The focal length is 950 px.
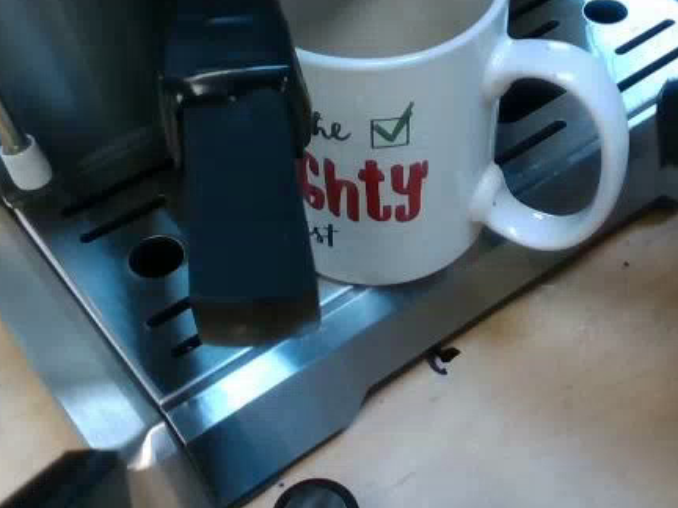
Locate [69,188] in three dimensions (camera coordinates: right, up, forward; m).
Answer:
(-0.099, 0.024, 0.360)

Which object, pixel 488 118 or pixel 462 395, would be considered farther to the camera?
pixel 462 395

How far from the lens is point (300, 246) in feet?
0.50

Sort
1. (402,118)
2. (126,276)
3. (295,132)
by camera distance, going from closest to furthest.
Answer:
(295,132)
(402,118)
(126,276)

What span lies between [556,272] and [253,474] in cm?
15.5

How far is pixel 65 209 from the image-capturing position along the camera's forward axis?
0.35 m

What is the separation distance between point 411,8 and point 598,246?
5.75 inches

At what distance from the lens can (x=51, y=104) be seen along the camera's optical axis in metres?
0.34

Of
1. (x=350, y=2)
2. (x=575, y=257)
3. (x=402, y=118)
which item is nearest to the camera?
(x=402, y=118)

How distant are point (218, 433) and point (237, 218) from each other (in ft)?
0.52

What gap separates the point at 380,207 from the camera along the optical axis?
0.29m

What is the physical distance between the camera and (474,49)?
0.849 feet

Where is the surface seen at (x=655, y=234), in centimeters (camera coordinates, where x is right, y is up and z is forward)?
(13.6, 0.8, 40.3)

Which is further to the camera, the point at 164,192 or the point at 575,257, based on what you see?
the point at 575,257

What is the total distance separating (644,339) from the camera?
369 mm

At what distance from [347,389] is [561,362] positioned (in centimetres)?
9.0

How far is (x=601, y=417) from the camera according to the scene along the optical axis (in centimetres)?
34.7

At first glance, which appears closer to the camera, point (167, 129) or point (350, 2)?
point (167, 129)

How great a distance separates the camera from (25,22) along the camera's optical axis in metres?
0.32

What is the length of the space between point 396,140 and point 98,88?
13.1 centimetres

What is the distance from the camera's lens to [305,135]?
182 mm

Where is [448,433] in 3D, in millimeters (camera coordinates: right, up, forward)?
(40, -66, 347)

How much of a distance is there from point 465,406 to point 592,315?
0.07m
